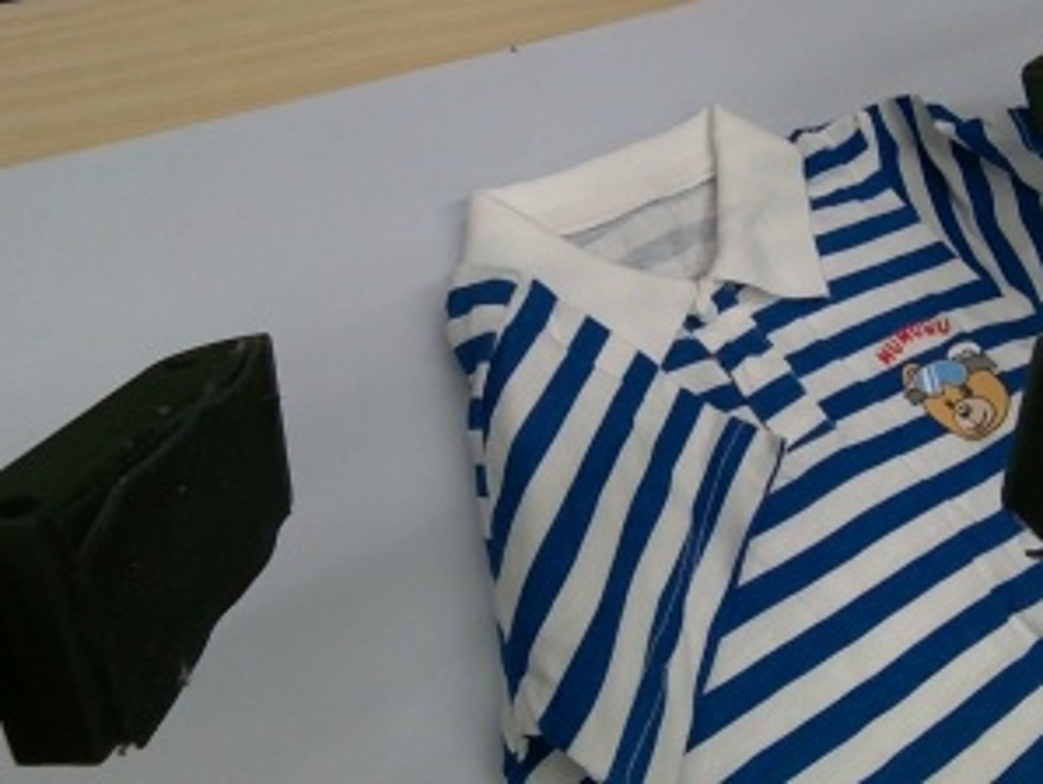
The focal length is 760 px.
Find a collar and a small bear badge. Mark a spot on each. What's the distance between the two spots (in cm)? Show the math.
Collar: pixel (652, 208), depth ≈ 27.2 cm
Small bear badge: pixel (957, 397), depth ≈ 26.6 cm
Gap in the image plane ≈ 12.6 cm
Depth gap = 27.2 - 26.6 = 0.6 cm
Distance = √(gap in the image plane² + depth gap²) = √(12.6² + 0.6²) = 12.6 cm
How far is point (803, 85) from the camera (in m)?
0.329
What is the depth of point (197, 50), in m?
0.294
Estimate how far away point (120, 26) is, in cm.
29.2
